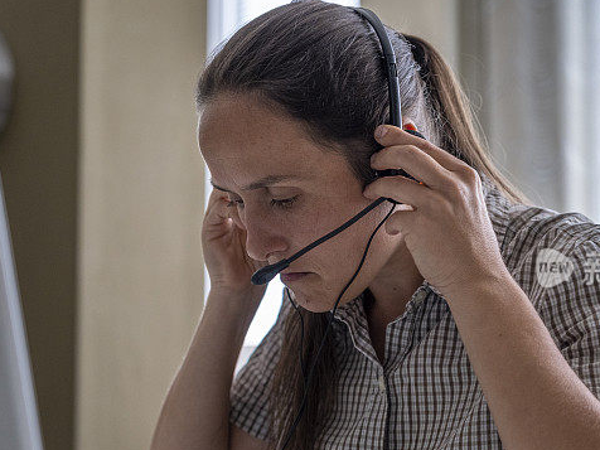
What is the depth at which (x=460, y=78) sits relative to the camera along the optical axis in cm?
214

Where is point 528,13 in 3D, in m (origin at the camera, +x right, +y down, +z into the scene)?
(0.50, -0.46, 2.10)

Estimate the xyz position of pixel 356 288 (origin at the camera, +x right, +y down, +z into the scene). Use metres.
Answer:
(0.07, 0.07, 1.11)

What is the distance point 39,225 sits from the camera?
7.93 ft

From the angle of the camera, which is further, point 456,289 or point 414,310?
point 414,310

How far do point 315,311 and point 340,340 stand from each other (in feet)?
0.33

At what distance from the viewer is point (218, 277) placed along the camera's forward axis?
1.31m

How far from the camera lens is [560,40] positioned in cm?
204

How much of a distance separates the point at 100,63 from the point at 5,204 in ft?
1.53

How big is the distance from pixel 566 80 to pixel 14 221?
1405 mm

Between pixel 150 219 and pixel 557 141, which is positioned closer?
pixel 557 141

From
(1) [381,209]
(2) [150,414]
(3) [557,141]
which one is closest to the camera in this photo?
(1) [381,209]

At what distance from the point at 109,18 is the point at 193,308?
78 cm

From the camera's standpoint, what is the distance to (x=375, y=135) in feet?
3.41

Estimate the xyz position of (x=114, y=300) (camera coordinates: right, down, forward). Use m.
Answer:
(-0.46, 0.19, 2.39)

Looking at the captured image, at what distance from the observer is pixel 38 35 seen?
2448mm

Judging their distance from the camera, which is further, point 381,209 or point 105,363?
point 105,363

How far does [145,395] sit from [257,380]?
120 centimetres

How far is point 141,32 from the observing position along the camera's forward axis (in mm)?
2494

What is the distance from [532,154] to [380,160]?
117 centimetres

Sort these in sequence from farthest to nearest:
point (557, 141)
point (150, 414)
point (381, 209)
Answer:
point (150, 414) > point (557, 141) > point (381, 209)

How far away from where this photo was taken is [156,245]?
2495 millimetres

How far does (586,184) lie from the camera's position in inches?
78.9
